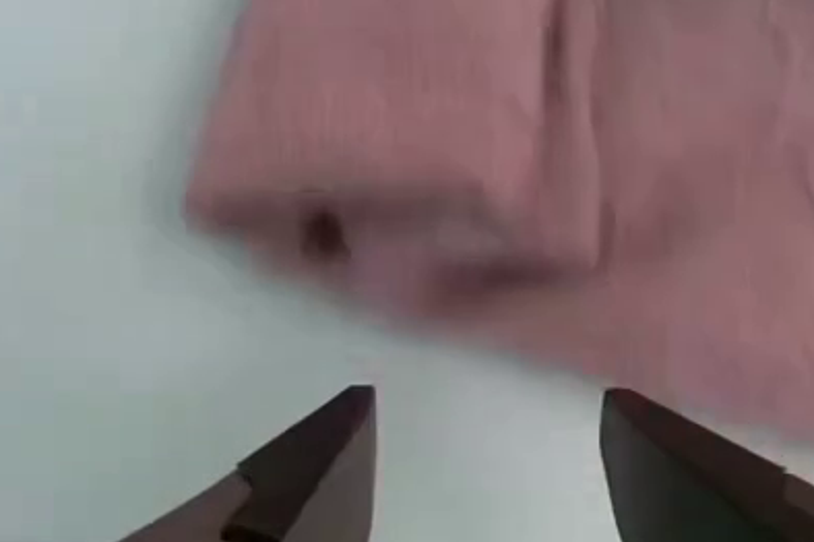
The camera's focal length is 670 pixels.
The gripper is lined up with the fabric @ (620,145) once it moves 4.6 centimetres to the right and 3.1 centimetres up.
Moving straight along its axis, the tool tip reaches the level of the fabric @ (620,145) after 9.6 centimetres.
